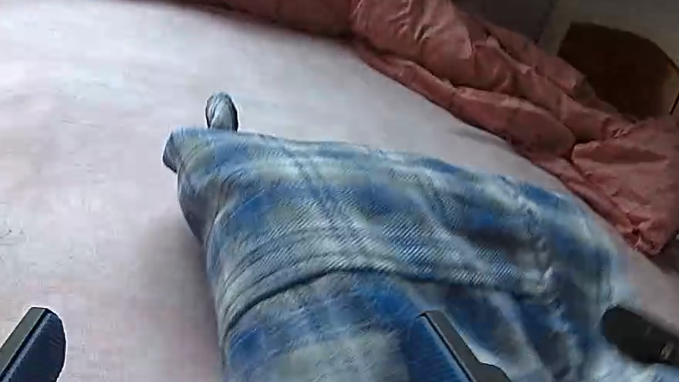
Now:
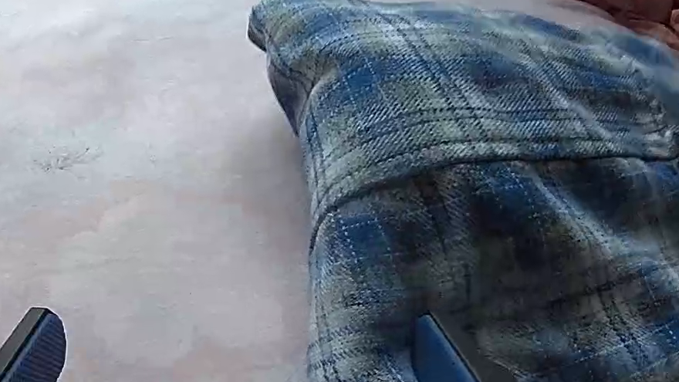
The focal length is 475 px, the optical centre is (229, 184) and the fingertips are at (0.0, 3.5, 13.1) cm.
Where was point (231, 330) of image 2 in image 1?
out of view
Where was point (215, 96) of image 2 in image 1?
[136, 198]
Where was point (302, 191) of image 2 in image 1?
[211, 311]
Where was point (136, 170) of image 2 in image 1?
[55, 264]
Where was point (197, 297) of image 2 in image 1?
out of view
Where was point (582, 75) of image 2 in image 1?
[469, 213]
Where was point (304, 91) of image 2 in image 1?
[209, 217]
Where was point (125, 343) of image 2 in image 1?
out of view
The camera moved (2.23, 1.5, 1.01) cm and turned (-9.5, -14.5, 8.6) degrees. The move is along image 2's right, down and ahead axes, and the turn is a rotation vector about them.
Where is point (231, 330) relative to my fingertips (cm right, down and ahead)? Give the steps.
Match in image 1: out of view, so can't triangulate
Depth by eye ≈ 16.0 cm
Right of the camera ≈ 0.1 cm
Down from the camera ≈ 5.1 cm
From the fingertips = (right, down, depth) - fingertips = (0.1, 5.1, 16.0) - (0.0, 3.5, 13.1) = (0.1, 1.6, 2.9) cm
Between the fingers? no
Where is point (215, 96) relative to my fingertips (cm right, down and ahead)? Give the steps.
Match in image 1: (136, 198)
Lens distortion: small
Corrected for the turn = (136, 198) rotated by (9.5, 14.5, -8.6) degrees = (254, 124)
Parallax in x = 254 - 215 = 39 px
Pixels from centre = 254 - 229 = 25 px
Depth = (focal length * move right - pixels from centre * move ahead) / parallax = (475 * 2.23 - 25 * 1.01) / 39 = (1059.25 - 25.25) / 39 = 1034 / 39 = 26.5 cm
Right of the camera = (x - centre x) * depth / focal length = (215 - 229) * 26.5 / 475 = -0.8 cm
Down from the camera = (y - centre y) * depth / focal length = (96 - 184) * 26.5 / 475 = -4.9 cm
From the fingertips = (right, down, depth) - fingertips = (-0.8, -4.9, 26.5) - (0.0, 3.5, 13.1) = (-0.8, -8.4, 13.4) cm
Between the fingers? no
